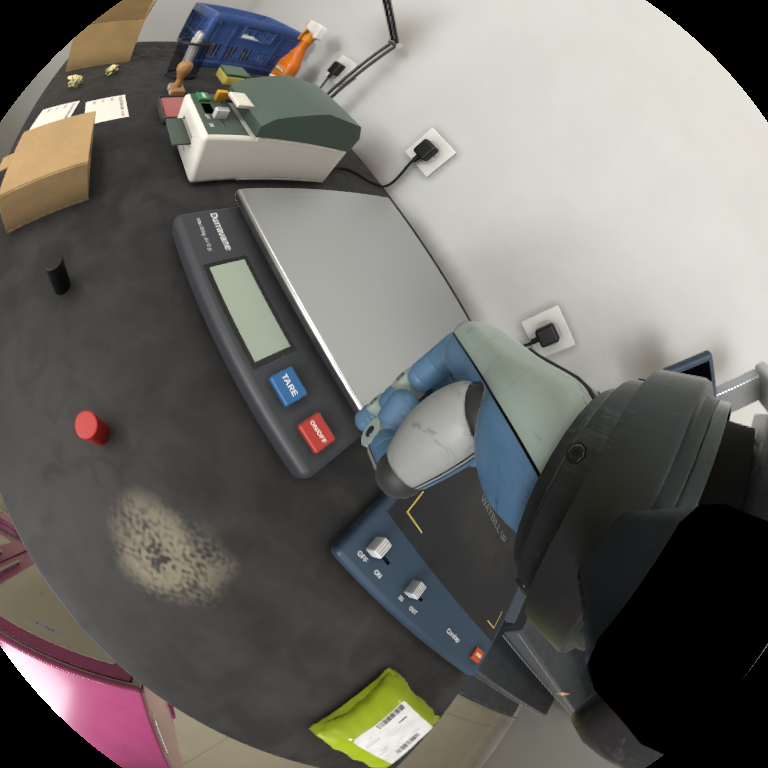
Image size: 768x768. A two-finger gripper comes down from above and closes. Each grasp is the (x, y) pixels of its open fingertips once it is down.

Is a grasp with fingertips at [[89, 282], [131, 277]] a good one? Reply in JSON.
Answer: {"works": false, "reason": "misses"}

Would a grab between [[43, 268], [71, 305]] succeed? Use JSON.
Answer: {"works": true}

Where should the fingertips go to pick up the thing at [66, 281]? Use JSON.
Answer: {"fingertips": [[43, 294], [78, 269]]}

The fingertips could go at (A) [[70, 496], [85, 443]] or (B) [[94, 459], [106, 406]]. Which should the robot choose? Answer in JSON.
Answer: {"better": "B", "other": "finger_hits_object"}

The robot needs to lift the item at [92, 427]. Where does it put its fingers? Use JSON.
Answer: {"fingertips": [[87, 456], [107, 406]]}

